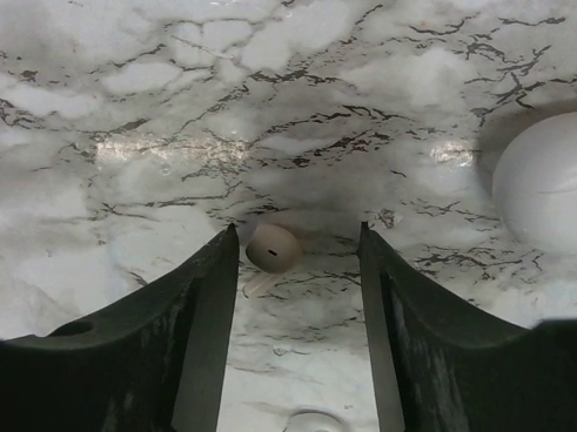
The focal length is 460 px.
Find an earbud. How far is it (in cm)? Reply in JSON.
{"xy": [273, 245], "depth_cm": 15.5}
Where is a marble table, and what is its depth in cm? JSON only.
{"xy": [290, 39], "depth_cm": 12.8}
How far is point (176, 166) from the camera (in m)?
0.147
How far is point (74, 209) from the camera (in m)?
0.157
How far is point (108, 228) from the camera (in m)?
0.159
